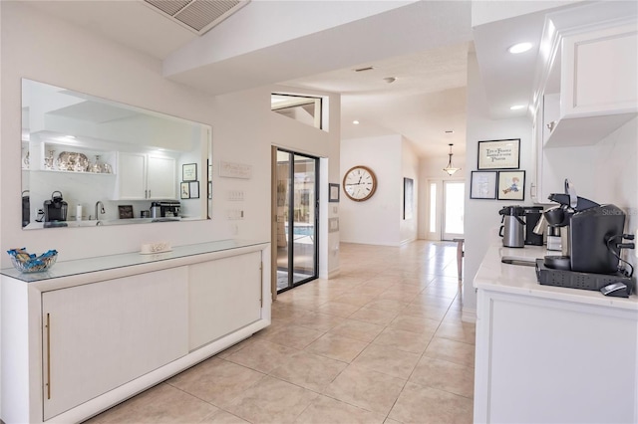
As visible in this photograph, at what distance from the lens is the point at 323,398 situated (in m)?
2.09

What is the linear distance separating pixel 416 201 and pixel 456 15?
369 inches

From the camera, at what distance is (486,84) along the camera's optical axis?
8.11 ft

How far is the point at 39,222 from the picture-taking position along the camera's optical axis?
200 cm

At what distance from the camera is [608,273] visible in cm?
151

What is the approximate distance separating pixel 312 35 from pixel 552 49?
50.9 inches

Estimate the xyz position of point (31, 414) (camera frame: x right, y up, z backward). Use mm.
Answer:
(-1413, -997, -1622)

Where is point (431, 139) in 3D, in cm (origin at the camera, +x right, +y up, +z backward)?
(298, 192, -877)

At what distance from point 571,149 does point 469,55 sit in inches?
63.8

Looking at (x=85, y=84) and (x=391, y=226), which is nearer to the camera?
(x=85, y=84)

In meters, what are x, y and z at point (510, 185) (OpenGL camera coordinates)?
(1.98, 0.27, -3.40)

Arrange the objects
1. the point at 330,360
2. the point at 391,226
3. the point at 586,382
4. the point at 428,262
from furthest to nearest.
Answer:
the point at 391,226 → the point at 428,262 → the point at 330,360 → the point at 586,382

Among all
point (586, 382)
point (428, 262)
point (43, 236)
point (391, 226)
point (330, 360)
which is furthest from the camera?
point (391, 226)

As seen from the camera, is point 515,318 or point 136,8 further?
point 136,8

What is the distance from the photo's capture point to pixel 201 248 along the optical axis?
9.09ft

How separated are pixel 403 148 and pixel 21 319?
27.5 ft

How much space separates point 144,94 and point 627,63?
2.92 m

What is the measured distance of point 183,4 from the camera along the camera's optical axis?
82.1 inches

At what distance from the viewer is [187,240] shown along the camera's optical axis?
295 centimetres

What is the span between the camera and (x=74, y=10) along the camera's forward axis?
203cm

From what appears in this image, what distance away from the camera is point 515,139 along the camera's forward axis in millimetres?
3402

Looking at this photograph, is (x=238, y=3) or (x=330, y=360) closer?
(x=238, y=3)

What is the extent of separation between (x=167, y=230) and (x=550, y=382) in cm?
271
